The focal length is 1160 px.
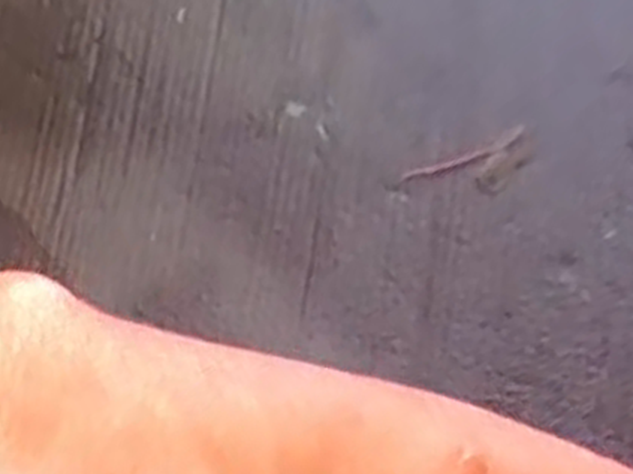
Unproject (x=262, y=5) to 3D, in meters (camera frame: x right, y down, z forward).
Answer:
(-0.036, -0.153, 0.780)

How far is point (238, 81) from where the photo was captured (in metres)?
0.763

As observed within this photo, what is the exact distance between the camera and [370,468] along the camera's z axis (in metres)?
0.270

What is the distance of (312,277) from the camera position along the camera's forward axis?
0.728 metres

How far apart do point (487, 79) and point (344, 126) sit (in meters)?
0.095

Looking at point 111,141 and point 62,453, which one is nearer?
point 62,453

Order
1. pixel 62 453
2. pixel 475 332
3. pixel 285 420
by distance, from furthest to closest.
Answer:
pixel 475 332, pixel 285 420, pixel 62 453

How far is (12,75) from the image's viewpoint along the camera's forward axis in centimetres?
76.9

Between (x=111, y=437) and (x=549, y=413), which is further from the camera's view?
(x=549, y=413)

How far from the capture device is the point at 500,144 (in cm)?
74.7

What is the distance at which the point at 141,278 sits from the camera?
73.1cm

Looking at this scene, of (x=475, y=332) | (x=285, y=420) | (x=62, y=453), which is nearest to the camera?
(x=62, y=453)

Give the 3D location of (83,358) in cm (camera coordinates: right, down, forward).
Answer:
(-4.8, 2.5, 23.7)

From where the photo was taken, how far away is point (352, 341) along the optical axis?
726mm

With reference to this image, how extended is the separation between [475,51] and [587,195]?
11.8 centimetres

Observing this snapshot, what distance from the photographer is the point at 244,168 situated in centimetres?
74.7

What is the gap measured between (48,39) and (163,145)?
0.109 m

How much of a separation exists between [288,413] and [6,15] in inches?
23.07

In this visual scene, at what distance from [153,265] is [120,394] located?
49.9cm

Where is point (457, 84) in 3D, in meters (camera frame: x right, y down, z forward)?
(0.090, -0.098, 0.759)

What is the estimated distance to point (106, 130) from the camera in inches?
29.75

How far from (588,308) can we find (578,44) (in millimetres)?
171
